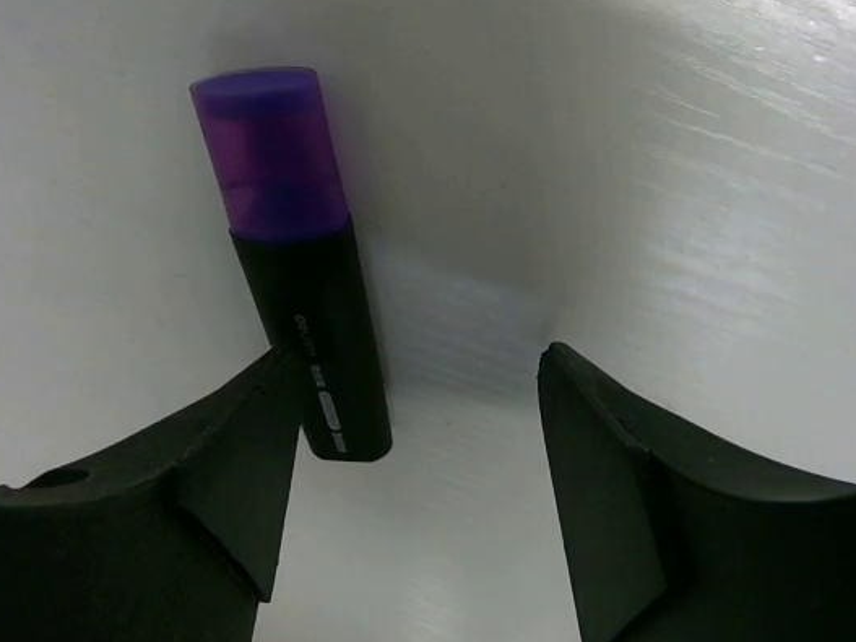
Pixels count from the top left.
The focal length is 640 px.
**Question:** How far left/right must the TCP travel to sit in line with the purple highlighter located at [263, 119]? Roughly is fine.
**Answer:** Roughly 29 mm to the left for the purple highlighter.

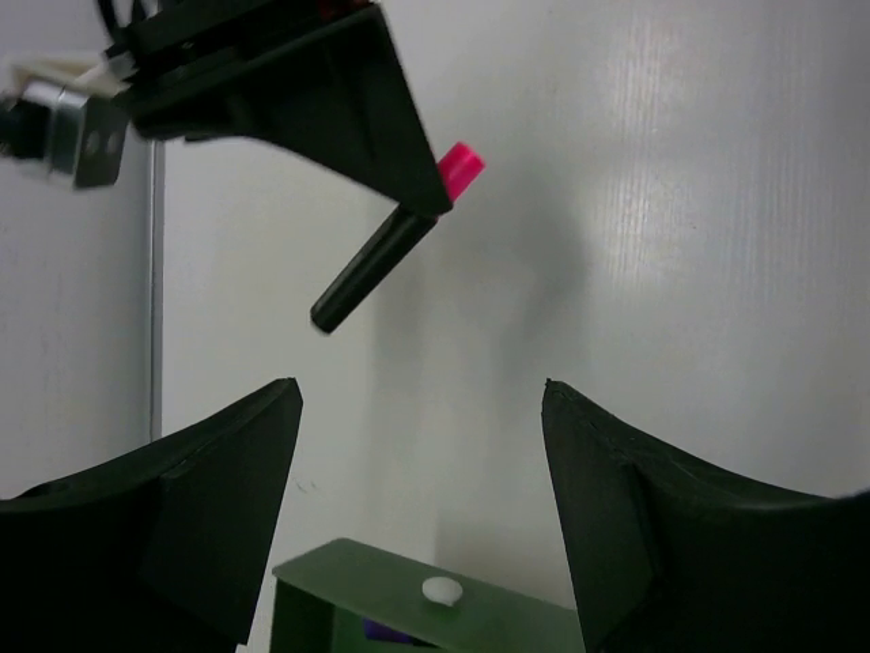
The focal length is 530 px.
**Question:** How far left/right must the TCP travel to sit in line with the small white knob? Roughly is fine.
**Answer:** Roughly 8 mm to the right for the small white knob.

